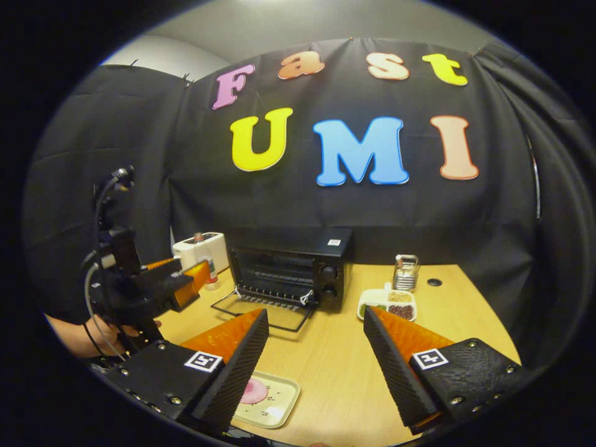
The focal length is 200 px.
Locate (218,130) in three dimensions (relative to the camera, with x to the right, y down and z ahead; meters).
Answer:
(-0.436, -0.569, 0.896)

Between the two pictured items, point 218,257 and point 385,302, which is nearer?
point 385,302

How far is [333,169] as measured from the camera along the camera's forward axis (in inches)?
28.63

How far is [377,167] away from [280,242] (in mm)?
464

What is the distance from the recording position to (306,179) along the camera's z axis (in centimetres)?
78.3

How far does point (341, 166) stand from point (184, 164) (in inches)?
35.51

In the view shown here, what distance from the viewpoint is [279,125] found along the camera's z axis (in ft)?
2.557

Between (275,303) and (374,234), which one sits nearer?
(275,303)

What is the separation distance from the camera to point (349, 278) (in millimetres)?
574

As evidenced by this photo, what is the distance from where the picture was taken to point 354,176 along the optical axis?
2.302ft

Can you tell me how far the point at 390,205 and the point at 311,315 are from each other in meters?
0.516

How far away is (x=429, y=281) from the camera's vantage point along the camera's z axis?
21.58 inches

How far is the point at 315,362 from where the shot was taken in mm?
304

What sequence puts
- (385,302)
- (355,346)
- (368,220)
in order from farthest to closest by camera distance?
(368,220)
(385,302)
(355,346)

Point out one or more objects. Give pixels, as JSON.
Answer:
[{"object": "tray", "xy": [269, 400]}]

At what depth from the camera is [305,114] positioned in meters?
0.729

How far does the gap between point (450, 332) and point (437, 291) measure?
214mm

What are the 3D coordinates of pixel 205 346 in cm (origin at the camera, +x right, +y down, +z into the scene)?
(-5.7, 8.2, 8.7)
